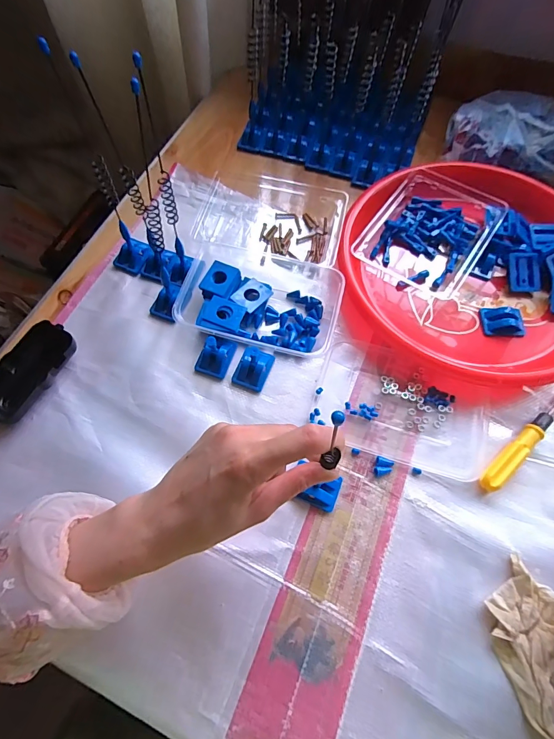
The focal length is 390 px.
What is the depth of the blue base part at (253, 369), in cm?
40.1
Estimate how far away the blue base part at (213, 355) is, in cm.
40.6
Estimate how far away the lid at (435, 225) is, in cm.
46.0
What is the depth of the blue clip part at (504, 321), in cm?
41.9
